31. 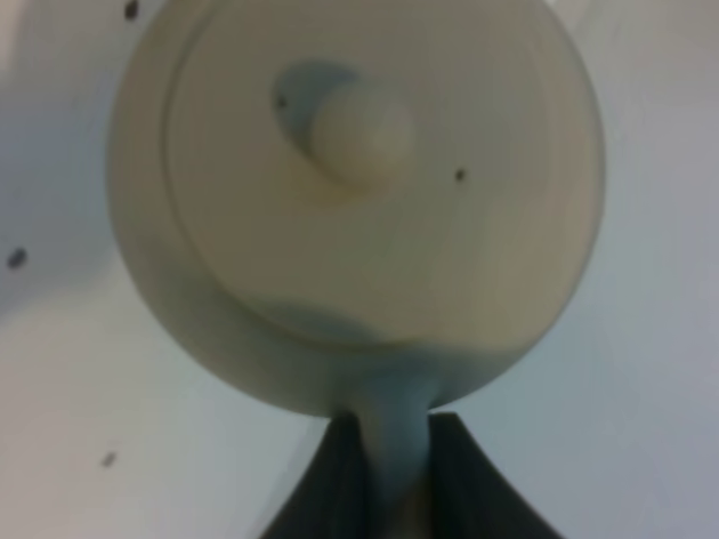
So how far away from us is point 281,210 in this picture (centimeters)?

16.0cm

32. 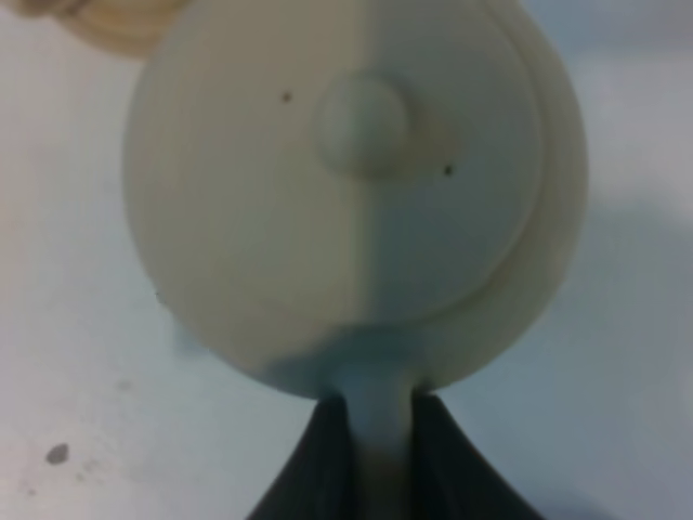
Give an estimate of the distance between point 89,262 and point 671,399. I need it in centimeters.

19.7cm

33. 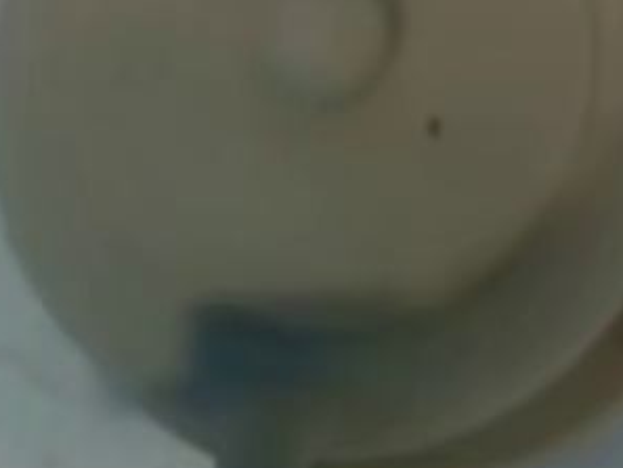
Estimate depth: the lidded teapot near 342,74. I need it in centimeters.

13.2cm

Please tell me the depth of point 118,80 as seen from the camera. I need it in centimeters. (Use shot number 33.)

14.1cm

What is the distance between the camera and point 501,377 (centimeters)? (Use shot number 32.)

22.0cm

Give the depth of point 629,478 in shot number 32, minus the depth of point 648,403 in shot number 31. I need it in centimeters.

-23.7cm

